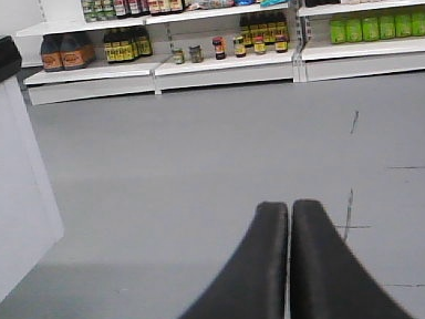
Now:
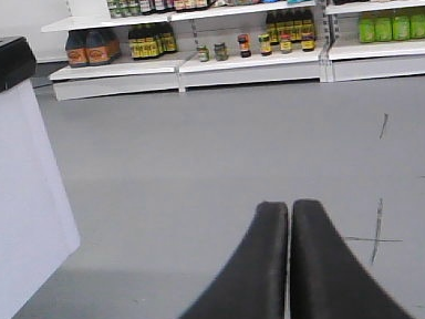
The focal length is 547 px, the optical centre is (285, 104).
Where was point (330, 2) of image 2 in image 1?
[302, 5]
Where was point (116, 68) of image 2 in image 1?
[92, 71]
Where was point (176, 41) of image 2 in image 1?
[151, 44]
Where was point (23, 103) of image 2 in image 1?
[10, 99]
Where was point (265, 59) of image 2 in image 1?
[239, 60]
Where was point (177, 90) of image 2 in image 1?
[153, 92]
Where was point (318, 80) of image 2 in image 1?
[291, 80]
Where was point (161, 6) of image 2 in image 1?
[136, 9]
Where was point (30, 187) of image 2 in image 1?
[17, 178]
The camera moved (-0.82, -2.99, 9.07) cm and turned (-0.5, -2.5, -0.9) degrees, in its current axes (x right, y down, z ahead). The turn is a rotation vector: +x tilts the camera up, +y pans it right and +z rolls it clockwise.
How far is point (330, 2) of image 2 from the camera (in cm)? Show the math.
Match in image 1: (302, 5)
Lens distortion: small
Corrected for the turn = (302, 5) rotated by (0.5, 2.5, 0.9) degrees = (328, 0)
Shift in x = 328 - 330 = -2 px, too small to triangulate
Depth ≈ 333.8 cm
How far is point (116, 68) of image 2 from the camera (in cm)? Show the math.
Match in image 1: (92, 71)
Lens distortion: small
Corrected for the turn = (92, 71) rotated by (0.5, 2.5, 0.9) degrees = (119, 64)
Shift in y = 64 - 68 = -4 px, too small to triangulate
Depth ≈ 352.7 cm
